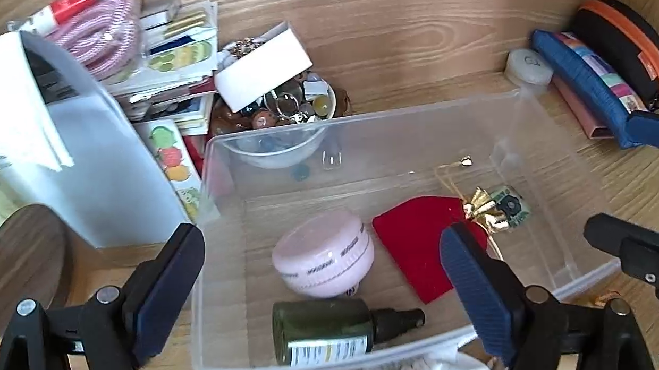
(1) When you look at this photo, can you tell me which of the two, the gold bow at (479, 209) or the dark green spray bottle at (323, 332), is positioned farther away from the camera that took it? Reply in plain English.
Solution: Comparing the dark green spray bottle at (323, 332) and the gold bow at (479, 209), the more distant object is the gold bow.
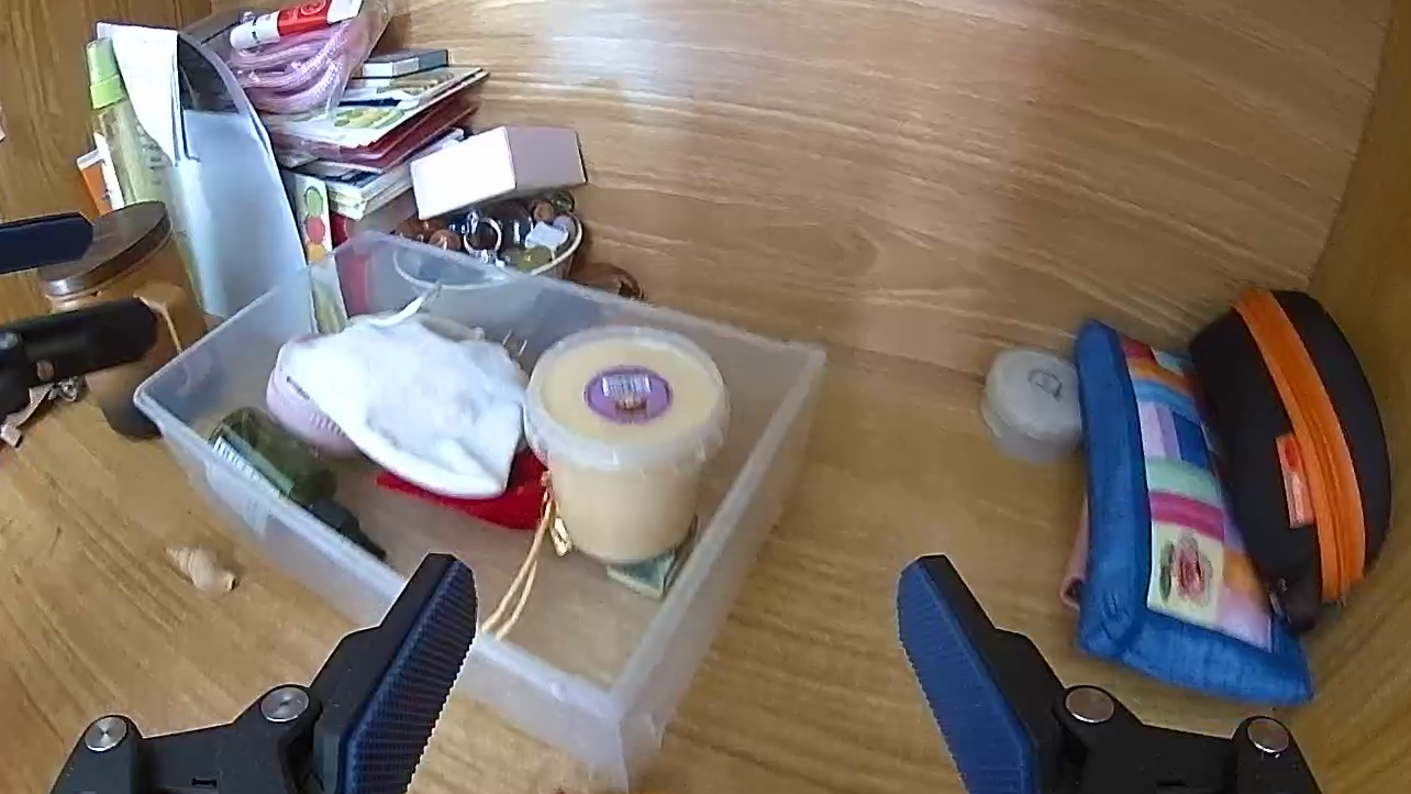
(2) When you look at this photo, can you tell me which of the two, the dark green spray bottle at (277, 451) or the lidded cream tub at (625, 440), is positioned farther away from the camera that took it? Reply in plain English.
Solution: Comparing the lidded cream tub at (625, 440) and the dark green spray bottle at (277, 451), the more distant object is the dark green spray bottle.
